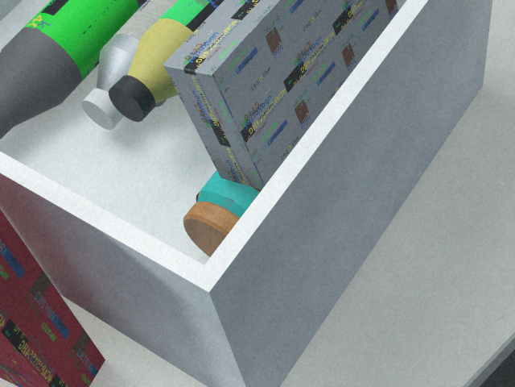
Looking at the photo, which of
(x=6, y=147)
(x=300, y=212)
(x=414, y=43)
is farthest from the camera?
(x=6, y=147)

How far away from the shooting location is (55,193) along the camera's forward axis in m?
0.451

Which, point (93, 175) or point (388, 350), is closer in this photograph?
point (388, 350)

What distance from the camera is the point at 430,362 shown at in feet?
1.822

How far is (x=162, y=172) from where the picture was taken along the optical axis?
65.9cm

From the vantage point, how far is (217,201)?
0.567 metres

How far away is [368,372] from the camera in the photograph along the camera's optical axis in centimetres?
55.7

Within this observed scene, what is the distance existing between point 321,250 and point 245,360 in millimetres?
79

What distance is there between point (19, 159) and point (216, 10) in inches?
9.33

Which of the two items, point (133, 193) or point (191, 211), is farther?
point (133, 193)

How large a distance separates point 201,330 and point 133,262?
0.178ft

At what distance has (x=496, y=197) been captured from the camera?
24.16 inches

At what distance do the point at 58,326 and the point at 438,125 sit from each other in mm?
286

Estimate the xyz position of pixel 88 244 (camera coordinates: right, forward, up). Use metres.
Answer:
(-0.089, 0.469, -0.027)

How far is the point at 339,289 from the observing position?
1.898ft

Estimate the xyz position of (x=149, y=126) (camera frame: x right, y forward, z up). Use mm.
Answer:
(-83, 684, 51)

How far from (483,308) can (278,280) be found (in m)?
0.164

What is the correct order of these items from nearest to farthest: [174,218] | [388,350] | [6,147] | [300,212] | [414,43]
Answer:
1. [300,212]
2. [414,43]
3. [388,350]
4. [174,218]
5. [6,147]

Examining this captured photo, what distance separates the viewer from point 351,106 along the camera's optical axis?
18.10 inches

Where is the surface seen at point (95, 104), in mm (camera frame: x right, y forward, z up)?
(-117, 644, 64)

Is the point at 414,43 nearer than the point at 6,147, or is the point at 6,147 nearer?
the point at 414,43

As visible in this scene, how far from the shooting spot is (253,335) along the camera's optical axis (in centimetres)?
48.0

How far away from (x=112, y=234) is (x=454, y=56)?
26.6 centimetres
